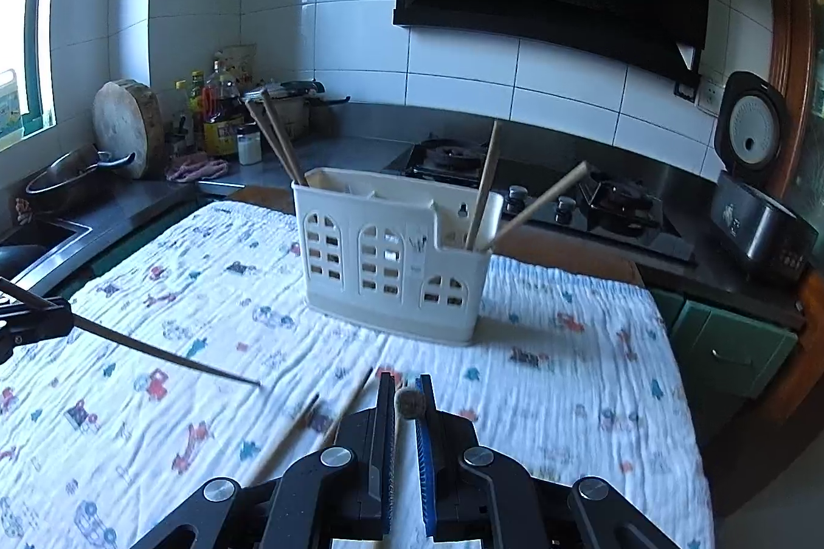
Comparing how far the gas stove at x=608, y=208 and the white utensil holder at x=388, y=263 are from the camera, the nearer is the white utensil holder.
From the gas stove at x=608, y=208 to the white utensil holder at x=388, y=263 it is 0.67 metres.
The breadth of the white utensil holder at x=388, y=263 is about 0.18 metres.
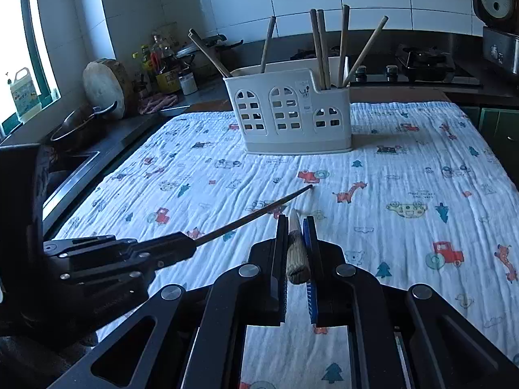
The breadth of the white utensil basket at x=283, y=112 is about 0.19 metres.
